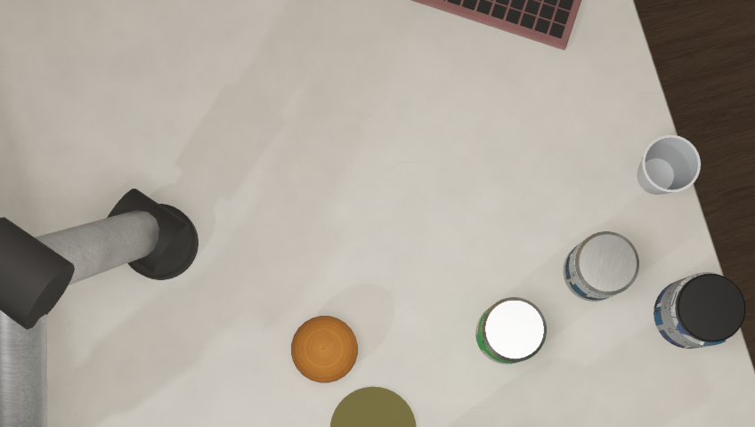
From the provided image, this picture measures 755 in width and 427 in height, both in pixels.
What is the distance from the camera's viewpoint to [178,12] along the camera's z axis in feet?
5.60

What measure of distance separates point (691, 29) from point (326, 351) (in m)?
1.38

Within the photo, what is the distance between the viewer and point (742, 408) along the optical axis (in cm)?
164.1

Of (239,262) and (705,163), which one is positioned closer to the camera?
(239,262)

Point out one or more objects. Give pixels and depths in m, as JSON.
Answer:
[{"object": "can", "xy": [601, 266], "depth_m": 1.554}, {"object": "jar", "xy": [699, 310], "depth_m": 1.534}]

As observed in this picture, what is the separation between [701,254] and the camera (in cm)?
166.6

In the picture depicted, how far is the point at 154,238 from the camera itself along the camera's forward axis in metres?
1.50

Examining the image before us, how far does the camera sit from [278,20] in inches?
67.18

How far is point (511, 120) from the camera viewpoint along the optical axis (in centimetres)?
168.9

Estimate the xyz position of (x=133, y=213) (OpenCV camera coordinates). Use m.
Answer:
(-0.267, 0.000, 1.487)

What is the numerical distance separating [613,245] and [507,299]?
0.450ft

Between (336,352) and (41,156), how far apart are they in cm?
44.9

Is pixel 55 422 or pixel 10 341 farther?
pixel 55 422

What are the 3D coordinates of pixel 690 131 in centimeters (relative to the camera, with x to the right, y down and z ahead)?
(60.9, -16.0, 263.8)

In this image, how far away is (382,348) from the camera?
65.00 inches

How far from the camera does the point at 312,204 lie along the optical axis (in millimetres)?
1675

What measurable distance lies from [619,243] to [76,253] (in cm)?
63.0

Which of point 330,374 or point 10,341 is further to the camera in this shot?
point 330,374
